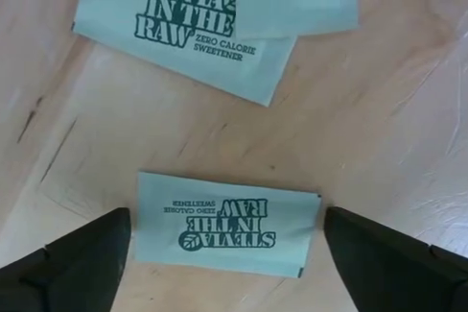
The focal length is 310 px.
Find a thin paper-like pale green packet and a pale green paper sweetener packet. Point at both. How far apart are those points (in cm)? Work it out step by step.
Thin paper-like pale green packet: at (175, 33), depth ~ 9.2 cm
Pale green paper sweetener packet: at (215, 226), depth ~ 11.1 cm
Offset across the image ~ 6.1 cm
Depth offset = 11.1 - 9.2 = 1.9 cm
Distance = sqrt(offset across the image**2 + depth offset**2) = sqrt(6.1**2 + 1.9**2) = 6.4 cm
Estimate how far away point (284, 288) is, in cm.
11.8
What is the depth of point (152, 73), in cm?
9.6
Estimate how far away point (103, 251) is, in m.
0.082
